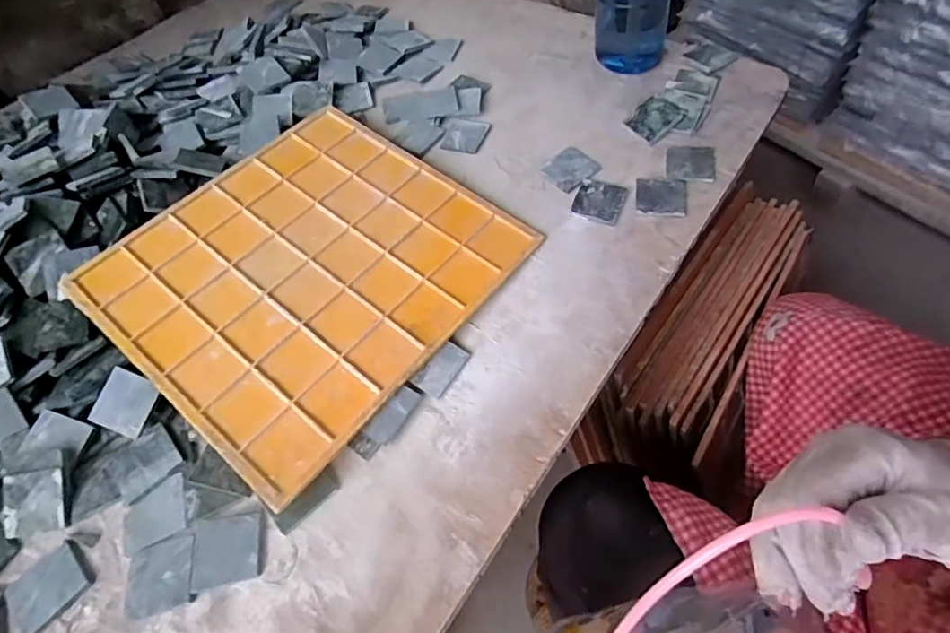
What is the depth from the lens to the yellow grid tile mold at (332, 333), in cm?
53.6
